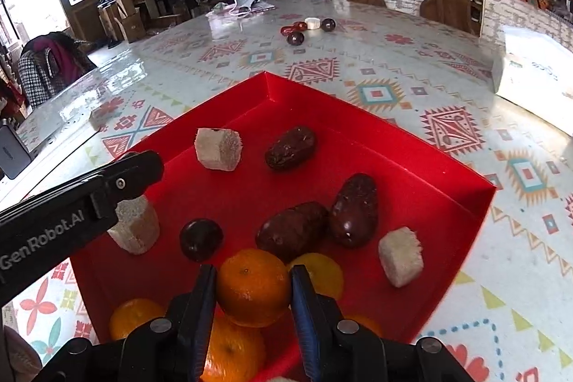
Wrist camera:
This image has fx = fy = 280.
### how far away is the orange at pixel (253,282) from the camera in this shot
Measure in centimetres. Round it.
Roughly 11 centimetres from the viewpoint.

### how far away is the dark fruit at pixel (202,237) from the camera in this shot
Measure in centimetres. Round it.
Roughly 17 centimetres from the viewpoint.

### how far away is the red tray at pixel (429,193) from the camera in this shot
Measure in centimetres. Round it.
Roughly 18 centimetres from the viewpoint.

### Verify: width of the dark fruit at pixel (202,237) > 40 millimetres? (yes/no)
No.

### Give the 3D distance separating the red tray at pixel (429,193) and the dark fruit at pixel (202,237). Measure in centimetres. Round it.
16 centimetres or so.

